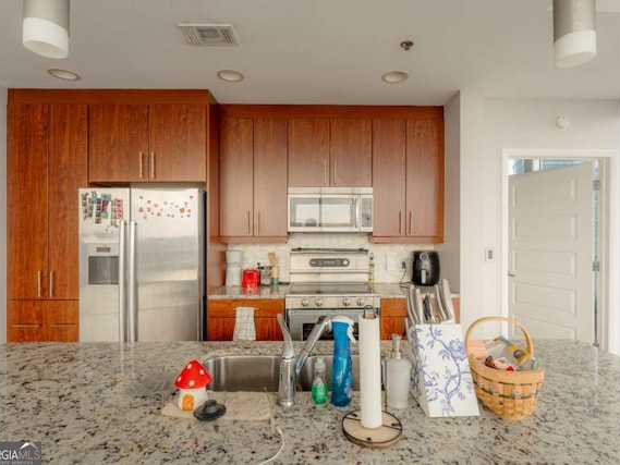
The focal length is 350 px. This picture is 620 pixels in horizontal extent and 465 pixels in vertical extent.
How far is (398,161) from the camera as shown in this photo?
3.07 m

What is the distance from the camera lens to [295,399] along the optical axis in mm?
1076

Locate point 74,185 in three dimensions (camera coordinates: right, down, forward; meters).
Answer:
(-1.82, -0.36, 2.76)

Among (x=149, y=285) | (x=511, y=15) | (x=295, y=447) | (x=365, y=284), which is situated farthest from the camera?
(x=365, y=284)

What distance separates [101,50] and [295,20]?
4.09 feet

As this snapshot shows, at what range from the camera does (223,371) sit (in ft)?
4.80

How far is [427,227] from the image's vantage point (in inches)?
121

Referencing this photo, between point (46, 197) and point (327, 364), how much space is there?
262cm

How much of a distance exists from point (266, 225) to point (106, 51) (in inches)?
64.4

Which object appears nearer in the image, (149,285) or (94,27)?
(94,27)

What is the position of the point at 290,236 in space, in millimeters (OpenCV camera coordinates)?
(-184, 42, 3331)

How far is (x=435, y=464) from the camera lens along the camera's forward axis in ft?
2.49

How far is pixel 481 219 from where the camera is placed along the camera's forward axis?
2727 millimetres

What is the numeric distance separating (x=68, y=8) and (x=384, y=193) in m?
2.50

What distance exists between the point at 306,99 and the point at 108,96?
5.10 ft

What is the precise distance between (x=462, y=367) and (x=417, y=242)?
226 centimetres

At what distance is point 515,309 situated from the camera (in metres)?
3.50

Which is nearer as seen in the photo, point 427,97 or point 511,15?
point 511,15

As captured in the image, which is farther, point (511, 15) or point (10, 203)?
point (10, 203)

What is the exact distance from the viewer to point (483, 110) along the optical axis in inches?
108

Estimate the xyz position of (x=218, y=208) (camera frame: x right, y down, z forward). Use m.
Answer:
(-0.79, -0.21, 3.03)

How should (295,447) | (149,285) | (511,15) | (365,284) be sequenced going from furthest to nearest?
(365,284) → (149,285) → (511,15) → (295,447)

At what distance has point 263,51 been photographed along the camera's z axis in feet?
7.11
